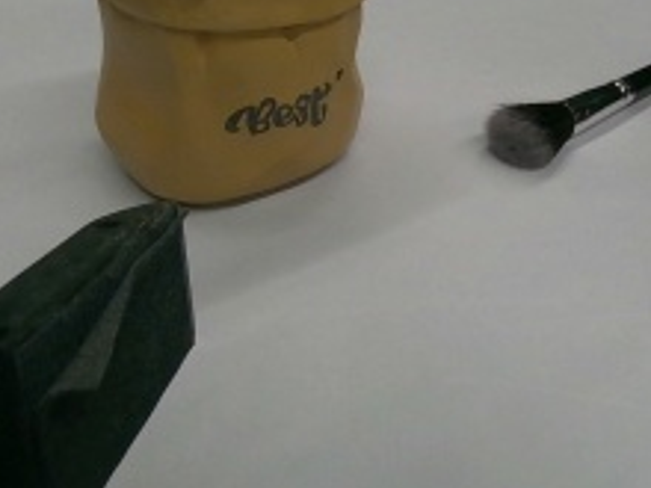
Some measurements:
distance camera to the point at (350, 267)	0.193 m
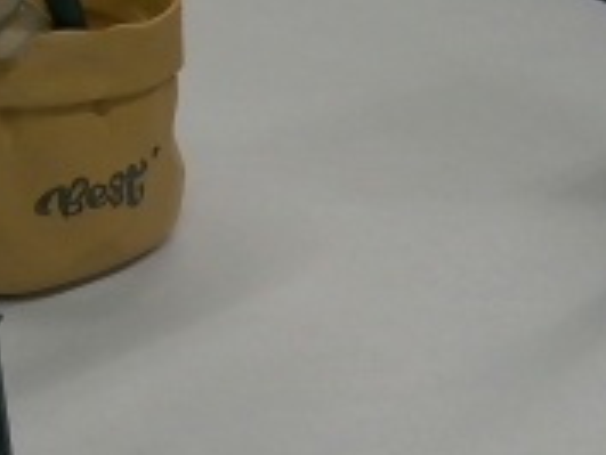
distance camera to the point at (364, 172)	0.308 m
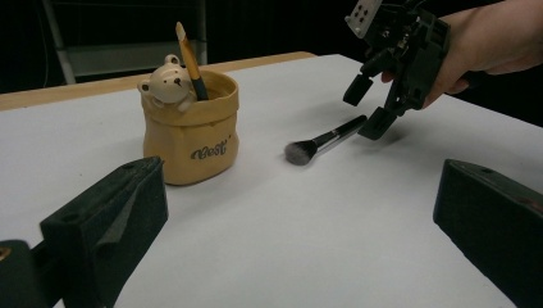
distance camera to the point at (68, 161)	0.251 m
